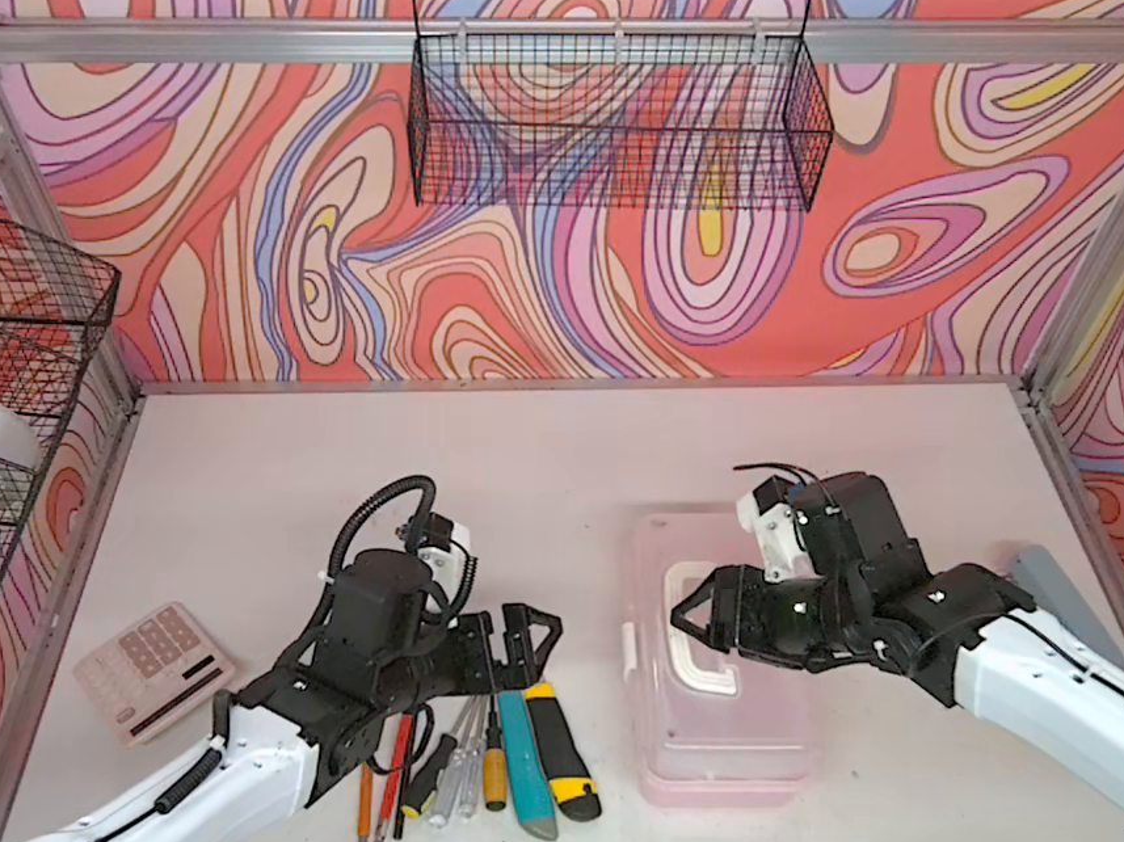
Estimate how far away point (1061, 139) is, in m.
1.04
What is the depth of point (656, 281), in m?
1.17
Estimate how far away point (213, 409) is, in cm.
126.6
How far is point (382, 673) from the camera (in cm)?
65.7
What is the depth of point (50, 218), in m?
1.06
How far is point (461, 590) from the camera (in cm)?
73.4
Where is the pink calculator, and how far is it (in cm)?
(156, 669), 95.1 cm
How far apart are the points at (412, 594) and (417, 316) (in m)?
0.61
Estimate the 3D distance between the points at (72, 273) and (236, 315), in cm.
32.1
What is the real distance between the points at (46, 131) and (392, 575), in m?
0.69
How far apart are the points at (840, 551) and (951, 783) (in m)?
0.39
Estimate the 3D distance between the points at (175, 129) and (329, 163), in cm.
16.1
